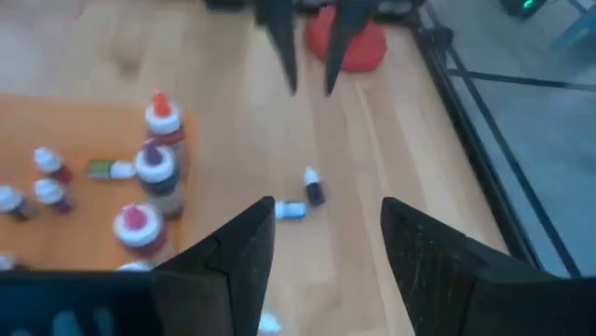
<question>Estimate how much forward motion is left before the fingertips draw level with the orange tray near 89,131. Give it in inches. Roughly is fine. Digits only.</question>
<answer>8</answer>
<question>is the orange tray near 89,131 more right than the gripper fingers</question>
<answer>no</answer>
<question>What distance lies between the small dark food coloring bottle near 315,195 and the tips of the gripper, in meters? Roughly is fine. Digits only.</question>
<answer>0.24</answer>
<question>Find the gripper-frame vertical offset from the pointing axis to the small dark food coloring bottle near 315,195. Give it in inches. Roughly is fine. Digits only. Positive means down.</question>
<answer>4</answer>
